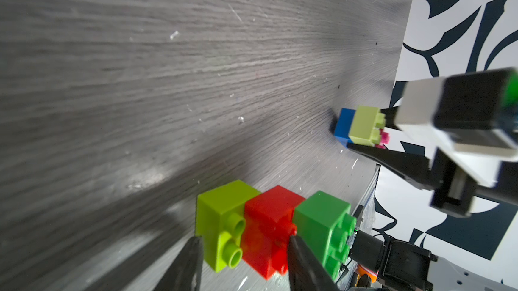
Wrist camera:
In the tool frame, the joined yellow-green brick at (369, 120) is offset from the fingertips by 129 mm to the right, 10 mm up and 122 mm forward.
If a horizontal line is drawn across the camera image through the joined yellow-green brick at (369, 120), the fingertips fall below it.
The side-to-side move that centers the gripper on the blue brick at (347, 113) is 120 mm to the right.
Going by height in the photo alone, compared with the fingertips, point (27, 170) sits higher.
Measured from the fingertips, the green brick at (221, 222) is 18 mm away.
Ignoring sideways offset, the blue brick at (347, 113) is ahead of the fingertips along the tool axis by 148 mm.
